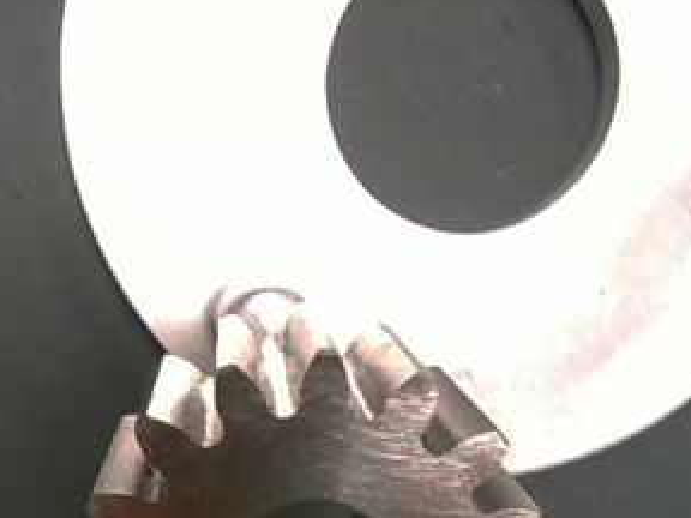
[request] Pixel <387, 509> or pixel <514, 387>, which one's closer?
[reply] pixel <387, 509>
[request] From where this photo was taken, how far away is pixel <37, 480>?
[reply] 16.0 cm
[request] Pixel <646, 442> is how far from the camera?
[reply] 17.9 cm
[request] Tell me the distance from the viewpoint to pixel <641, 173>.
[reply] 17.0 cm
